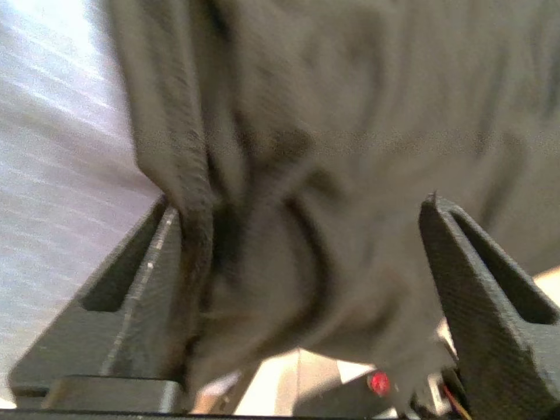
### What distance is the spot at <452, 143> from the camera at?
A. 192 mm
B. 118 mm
A.

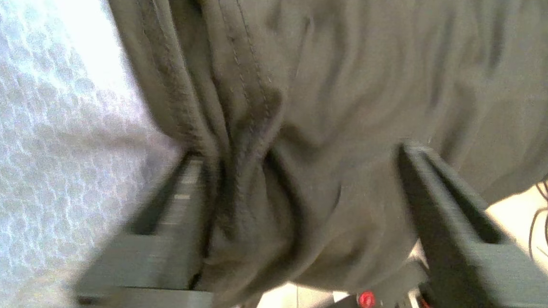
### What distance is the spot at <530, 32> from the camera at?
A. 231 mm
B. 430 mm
A.

